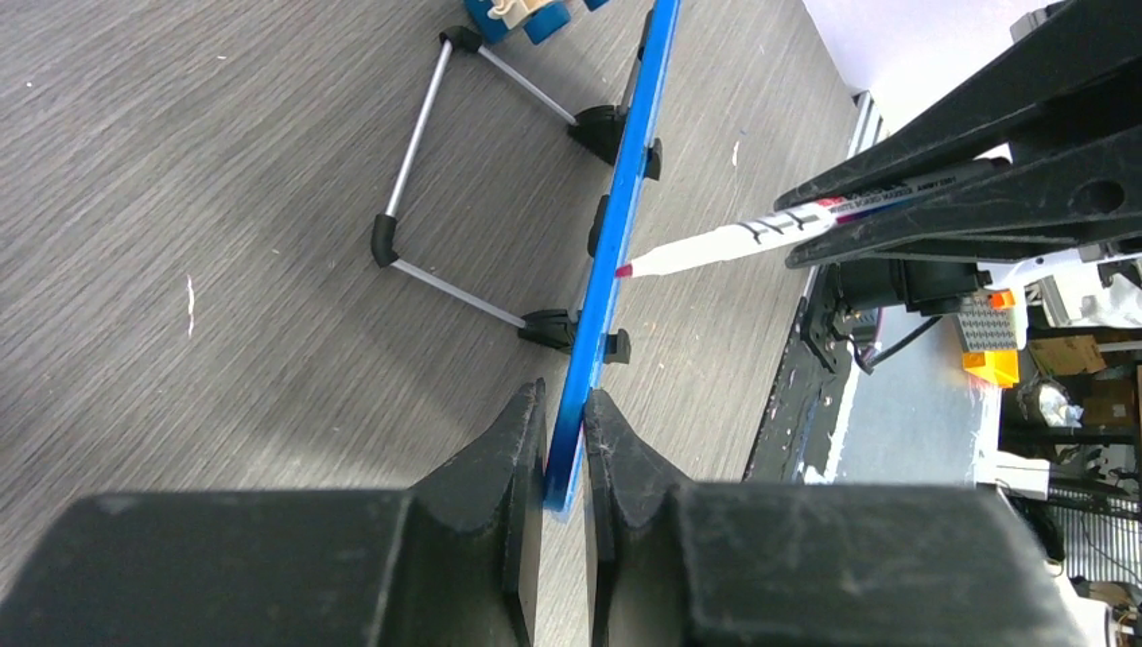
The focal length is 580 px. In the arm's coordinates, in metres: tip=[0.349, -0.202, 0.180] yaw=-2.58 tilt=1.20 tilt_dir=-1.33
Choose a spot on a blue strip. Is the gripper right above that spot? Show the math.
Blue strip: at (585, 371)
Going straight down, the gripper lands at: (345, 423)
Error right in the image ≈ -0.007 m (measured parallel to the ground, though from here the point appears right of the landing spot)
Error up in the image ≈ 0.004 m
Image right, in the arm's axes = (cos(yaw), sin(yaw)) = (cos(-2.58), sin(-2.58)) = (-0.846, -0.533)
Image up, in the arm's axes = (-sin(yaw), cos(yaw)) = (0.533, -0.846)
Move = error right × image right + error up × image up = -0.007 × (-0.846, -0.533) + 0.004 × (0.533, -0.846) = (0.008, 0.000) m
Goal = tip + move = (0.349, -0.202) + (0.008, 0.000) = (0.357, -0.202) m
Length of the move = √(0.008² + 0.000²) = 0.008 m
Lined up (within 0.02 m)? 0.008 < 0.02, so yes
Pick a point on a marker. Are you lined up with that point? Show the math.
Marker: at (750, 236)
Going straight down, the gripper lands at: (345, 423)
Error right in the image ≈ 0.049 m
Error up in the image ≈ 0.048 m
Image right, in the arm's axes = (cos(yaw), sin(yaw)) = (cos(-2.58), sin(-2.58)) = (-0.846, -0.533)
Image up, in the arm's axes = (-sin(yaw), cos(yaw)) = (0.533, -0.846)
Move = error right × image right + error up × image up = 0.049 × (-0.846, -0.533) + 0.048 × (0.533, -0.846) = (-0.016, -0.067) m
Goal = tip + move = (0.349, -0.202) + (-0.016, -0.067) = (0.333, -0.269) m
Length of the move = √((-0.016)² + (-0.067)²) = 0.069 m
Lined up (within 0.02 m)? 0.069 ≥ 0.02, so no
